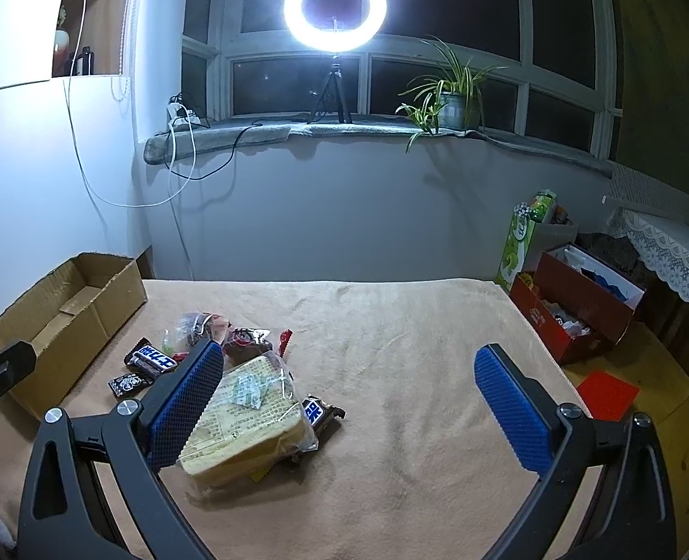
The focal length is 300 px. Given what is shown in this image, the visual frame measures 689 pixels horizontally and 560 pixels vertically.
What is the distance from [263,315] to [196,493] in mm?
230

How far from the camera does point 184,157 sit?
2.207 ft

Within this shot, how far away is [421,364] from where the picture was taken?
0.303 m

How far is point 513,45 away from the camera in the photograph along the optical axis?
1.075 meters

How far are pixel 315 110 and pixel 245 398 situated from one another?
0.729m

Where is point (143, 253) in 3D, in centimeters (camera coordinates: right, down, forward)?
(-61.7, -7.1, 78.3)

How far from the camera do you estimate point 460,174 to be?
734 millimetres

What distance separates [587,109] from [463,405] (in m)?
2.052

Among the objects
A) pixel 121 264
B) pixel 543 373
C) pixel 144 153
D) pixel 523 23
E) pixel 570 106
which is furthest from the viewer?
pixel 570 106

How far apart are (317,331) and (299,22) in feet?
2.442

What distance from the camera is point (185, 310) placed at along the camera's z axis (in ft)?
1.181

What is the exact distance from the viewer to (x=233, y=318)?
1.169 feet

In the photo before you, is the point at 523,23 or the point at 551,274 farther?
the point at 523,23

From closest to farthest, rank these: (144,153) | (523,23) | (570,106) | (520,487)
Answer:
1. (520,487)
2. (144,153)
3. (523,23)
4. (570,106)

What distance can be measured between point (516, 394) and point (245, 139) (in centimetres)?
76.3

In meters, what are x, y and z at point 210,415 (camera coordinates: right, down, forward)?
(-0.100, 0.104, 0.198)

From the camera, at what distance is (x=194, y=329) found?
0.294 metres

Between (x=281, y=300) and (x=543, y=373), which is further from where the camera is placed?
(x=281, y=300)

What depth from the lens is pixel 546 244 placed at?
0.729m

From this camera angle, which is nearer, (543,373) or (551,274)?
(543,373)

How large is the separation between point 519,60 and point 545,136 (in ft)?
1.542

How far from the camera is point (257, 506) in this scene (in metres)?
0.170

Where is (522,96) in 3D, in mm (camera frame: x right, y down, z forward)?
(975, -977, 1221)
